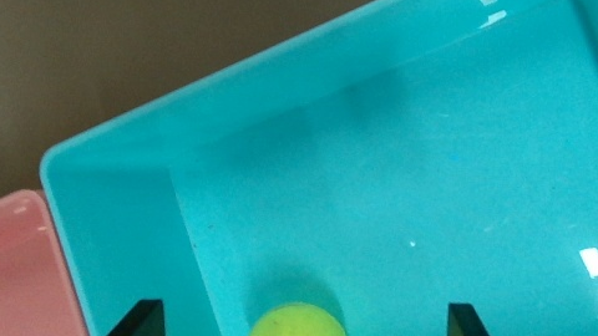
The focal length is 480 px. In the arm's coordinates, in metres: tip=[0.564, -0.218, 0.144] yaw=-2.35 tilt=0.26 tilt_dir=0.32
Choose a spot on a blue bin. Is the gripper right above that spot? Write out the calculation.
Blue bin: at (353, 101)
Spot straight below the gripper: (379, 230)
Offset right in the image ≈ -0.016 m
Offset up in the image ≈ 0.084 m
Image right, in the arm's axes = (cos(yaw), sin(yaw)) = (cos(-2.35), sin(-2.35)) = (-0.703, -0.711)
Image up, in the arm's axes = (-sin(yaw), cos(yaw)) = (0.711, -0.703)
Move = offset right · image right + offset up · image up = -0.016 · (-0.703, -0.711) + 0.084 · (0.711, -0.703) = (0.071, -0.048) m
New position = tip + move = (0.564, -0.218) + (0.071, -0.048) = (0.635, -0.266) m
Length of the move = √(0.071² + (-0.048)²) = 0.086 m
Lined up (within 0.02 m)? 0.086 ≥ 0.02, so no
